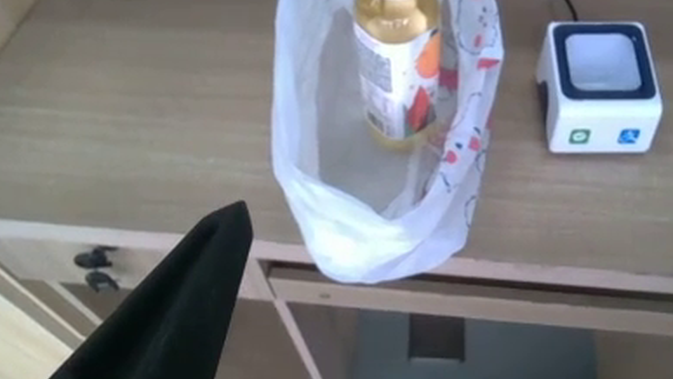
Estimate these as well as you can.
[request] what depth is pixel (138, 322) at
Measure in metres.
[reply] 0.097
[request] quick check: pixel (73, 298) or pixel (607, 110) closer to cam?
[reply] pixel (607, 110)
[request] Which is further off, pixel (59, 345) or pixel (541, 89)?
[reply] pixel (59, 345)
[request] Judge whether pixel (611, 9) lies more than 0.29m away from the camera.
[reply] Yes
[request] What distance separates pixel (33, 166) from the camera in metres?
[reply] 0.568
